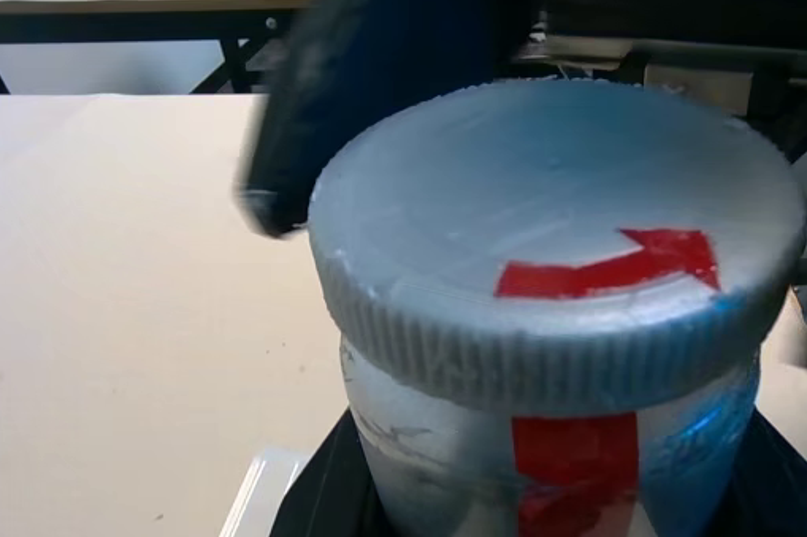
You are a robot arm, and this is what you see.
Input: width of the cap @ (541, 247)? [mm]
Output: ~49 mm.
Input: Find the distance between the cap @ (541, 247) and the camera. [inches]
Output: ~2.4 in.
